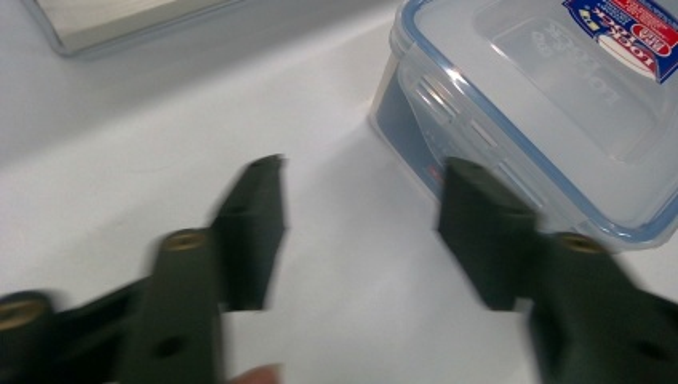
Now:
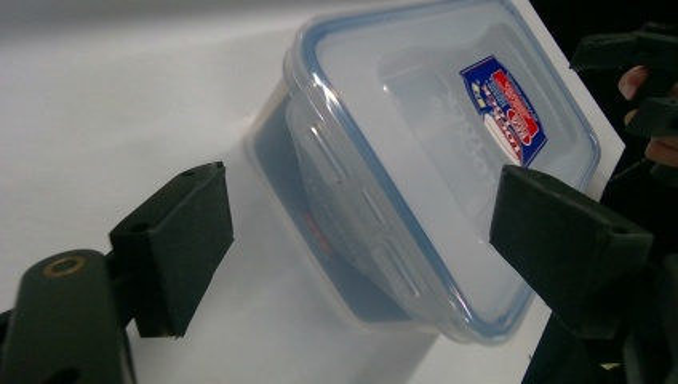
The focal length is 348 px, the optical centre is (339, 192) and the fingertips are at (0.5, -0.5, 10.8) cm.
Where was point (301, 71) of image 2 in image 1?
[404, 39]
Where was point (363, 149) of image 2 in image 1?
[467, 87]
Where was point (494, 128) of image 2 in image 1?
[614, 47]
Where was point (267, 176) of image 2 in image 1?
[391, 145]
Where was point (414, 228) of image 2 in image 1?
[529, 148]
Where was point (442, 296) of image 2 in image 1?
[570, 208]
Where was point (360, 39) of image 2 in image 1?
[452, 2]
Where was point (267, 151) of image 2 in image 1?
[389, 122]
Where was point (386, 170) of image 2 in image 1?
[490, 101]
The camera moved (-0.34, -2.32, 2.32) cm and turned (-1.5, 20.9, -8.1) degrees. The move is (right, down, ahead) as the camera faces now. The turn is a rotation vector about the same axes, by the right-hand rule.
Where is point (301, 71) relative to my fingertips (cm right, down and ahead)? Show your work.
In image 1: (404, 39)
Lens distortion: small
With the camera's turn undone = (404, 39) rotated by (1.5, -20.9, 8.1) degrees = (298, 32)
Parallax in y = 32 − 71 = -39 px
Pixels from centre = 32 − 192 = -160 px
Depth = (focal length × move down − pixels from centre × move ahead) / parallax = (348 × (-2.32) − (-160) × 2.32) / (-39) = (-807.36 − (-371.2)) / (-39) = -436.16 / (-39) = 11.2 cm
Right of the camera = (x − centre x) × depth / focal length = (301 − 339) × 11.2 / 348 = -1.2 cm
Down from the camera = (y − centre y) × depth / focal length = (71 − 192) × 11.2 / 348 = -3.9 cm
From the fingertips = (right, down, depth) − fingertips = (-1.2, -3.9, 11.2) − (0.5, -0.5, 10.8) = (-1.7, -3.4, 0.4) cm
Between the fingers? no
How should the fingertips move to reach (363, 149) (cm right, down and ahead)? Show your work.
In image 1: (467, 87)
Lens distortion: small
With the camera's turn undone = (467, 87) rotated by (1.5, -20.9, 8.1) degrees = (349, 94)
Parallax in y = 94 − 149 = -55 px
Pixels from centre = 94 − 192 = -98 px
Depth = (focal length × move down − pixels from centre × move ahead) / parallax = (348 × (-2.32) − (-98) × 2.32) / (-55) = (-807.36 − (-227.36)) / (-55) = -580 / (-55) = 10.5 cm
Right of the camera = (x − centre x) × depth / focal length = (363 − 339) × 10.5 / 348 = 0.7 cm
Down from the camera = (y − centre y) × depth / focal length = (149 − 192) × 10.5 / 348 = -1.3 cm
From the fingertips = (right, down, depth) − fingertips = (0.7, -1.3, 10.5) − (0.5, -0.5, 10.8) = (0.2, -0.8, -0.3) cm
Between the fingers? yes
